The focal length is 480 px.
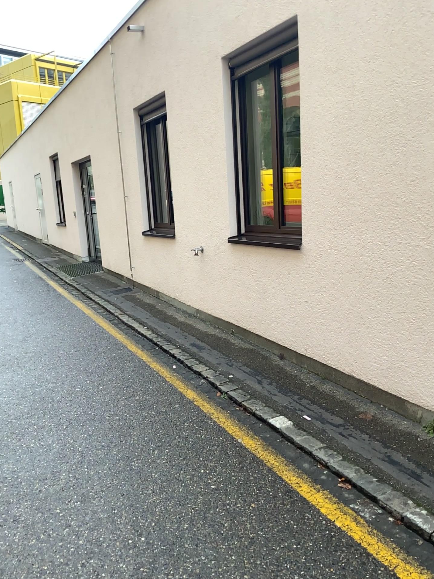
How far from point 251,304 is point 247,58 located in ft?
7.35

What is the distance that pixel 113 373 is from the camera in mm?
4230

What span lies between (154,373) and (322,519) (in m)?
2.21

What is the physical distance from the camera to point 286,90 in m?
4.25

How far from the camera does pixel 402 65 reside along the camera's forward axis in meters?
2.80

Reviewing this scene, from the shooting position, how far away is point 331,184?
11.4 ft

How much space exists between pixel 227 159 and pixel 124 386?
2.35m

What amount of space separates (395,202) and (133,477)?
225 centimetres

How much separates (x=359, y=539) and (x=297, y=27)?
132 inches

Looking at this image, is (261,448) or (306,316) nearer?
(261,448)

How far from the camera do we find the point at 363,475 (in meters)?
2.63

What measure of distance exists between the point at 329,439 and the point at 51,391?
217cm

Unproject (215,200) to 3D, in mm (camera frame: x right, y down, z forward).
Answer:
(-14, -909, 4918)

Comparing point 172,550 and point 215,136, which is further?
point 215,136

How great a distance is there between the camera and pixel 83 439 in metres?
3.12

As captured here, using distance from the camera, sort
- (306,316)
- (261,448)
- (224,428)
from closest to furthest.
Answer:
1. (261,448)
2. (224,428)
3. (306,316)

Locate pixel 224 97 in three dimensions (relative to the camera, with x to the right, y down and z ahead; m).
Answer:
(0.07, -1.83, 4.60)

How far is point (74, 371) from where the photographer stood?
14.0 ft

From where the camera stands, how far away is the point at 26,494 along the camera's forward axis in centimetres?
258

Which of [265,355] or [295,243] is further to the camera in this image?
[265,355]

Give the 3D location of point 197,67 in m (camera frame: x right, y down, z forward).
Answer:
(-0.20, -2.25, 4.88)

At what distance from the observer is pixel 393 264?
10.1 feet

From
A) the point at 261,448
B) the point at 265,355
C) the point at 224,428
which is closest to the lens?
the point at 261,448
